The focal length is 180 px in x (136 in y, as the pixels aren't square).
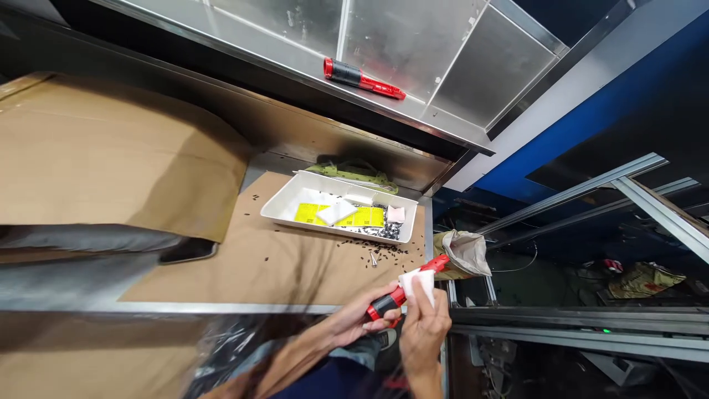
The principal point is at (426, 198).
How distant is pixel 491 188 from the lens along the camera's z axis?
0.838m

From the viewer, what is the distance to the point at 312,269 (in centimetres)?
44.2

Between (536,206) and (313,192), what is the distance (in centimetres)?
90.6

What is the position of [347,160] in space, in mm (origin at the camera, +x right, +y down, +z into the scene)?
(-280, -178, 640)

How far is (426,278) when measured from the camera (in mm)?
283

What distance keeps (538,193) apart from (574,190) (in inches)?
7.61

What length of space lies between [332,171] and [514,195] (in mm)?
808

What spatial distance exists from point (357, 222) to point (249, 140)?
512mm

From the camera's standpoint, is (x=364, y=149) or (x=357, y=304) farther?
(x=364, y=149)

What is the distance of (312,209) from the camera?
21.51 inches

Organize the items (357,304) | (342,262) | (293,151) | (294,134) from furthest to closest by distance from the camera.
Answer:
(293,151), (294,134), (342,262), (357,304)

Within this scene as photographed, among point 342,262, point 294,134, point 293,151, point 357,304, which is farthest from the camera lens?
point 293,151

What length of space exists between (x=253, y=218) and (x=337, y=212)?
19.5cm

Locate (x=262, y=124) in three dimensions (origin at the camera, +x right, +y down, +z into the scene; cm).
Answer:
(-49.9, -29.8, 54.9)

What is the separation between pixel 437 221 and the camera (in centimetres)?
145.0

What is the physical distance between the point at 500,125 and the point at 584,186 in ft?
1.558

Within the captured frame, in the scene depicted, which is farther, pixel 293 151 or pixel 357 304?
pixel 293 151

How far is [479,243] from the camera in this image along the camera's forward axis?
106.4 centimetres

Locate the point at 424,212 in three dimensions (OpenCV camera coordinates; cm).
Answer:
(-0.9, 7.8, 72.9)

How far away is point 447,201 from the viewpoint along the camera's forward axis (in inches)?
62.08

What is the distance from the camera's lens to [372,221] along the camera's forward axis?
59.3cm

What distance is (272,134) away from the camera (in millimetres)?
576
